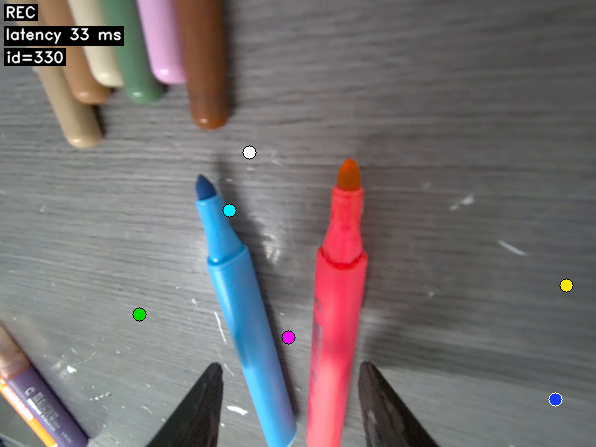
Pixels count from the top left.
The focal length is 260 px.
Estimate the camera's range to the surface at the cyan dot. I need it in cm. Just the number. 9.0
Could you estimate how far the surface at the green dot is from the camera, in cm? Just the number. 13.0
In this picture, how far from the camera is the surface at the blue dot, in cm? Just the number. 8.4
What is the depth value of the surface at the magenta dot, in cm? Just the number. 10.7
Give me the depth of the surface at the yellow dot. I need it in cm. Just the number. 7.0
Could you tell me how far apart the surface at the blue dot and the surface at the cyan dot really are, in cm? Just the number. 12.1
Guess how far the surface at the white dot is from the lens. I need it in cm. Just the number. 8.0
